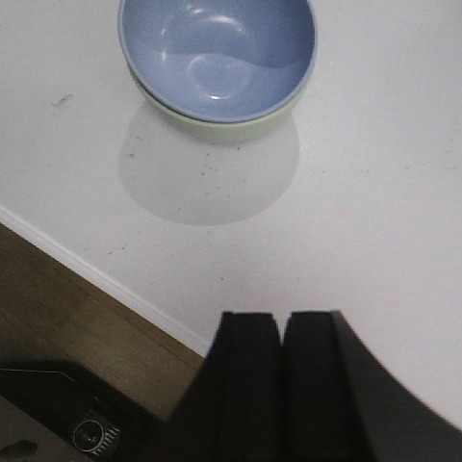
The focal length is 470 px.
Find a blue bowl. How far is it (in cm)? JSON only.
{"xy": [221, 62], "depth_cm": 38.3}
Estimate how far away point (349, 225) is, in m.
0.358
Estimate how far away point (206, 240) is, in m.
0.344
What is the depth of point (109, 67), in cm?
39.5
